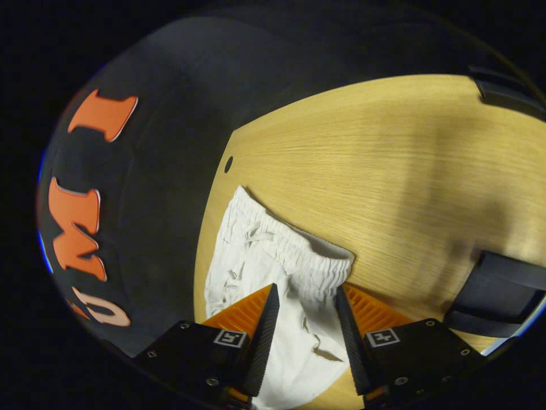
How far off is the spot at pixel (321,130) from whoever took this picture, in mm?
202 mm
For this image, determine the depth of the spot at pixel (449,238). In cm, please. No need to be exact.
7 cm
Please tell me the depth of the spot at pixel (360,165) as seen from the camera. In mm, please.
145 mm
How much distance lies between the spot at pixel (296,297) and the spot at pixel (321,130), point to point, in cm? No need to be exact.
21 cm
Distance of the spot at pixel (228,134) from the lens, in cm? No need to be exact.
62 cm
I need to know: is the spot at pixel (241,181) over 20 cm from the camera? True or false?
True
